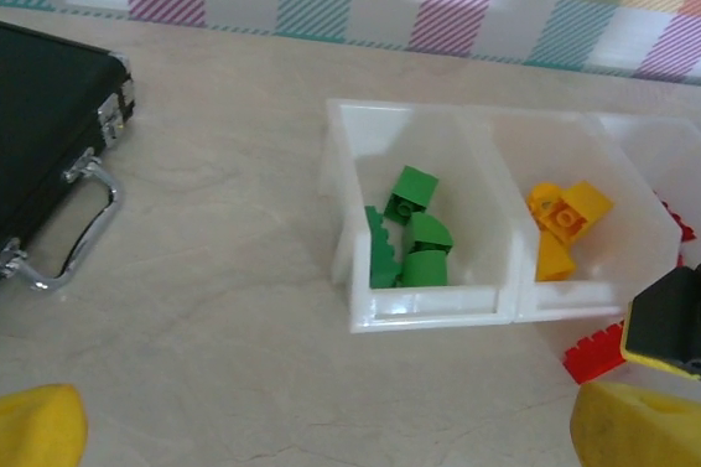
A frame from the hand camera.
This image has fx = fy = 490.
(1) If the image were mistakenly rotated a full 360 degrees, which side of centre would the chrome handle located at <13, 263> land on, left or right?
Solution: Left
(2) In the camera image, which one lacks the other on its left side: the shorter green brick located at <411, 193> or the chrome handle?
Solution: The chrome handle
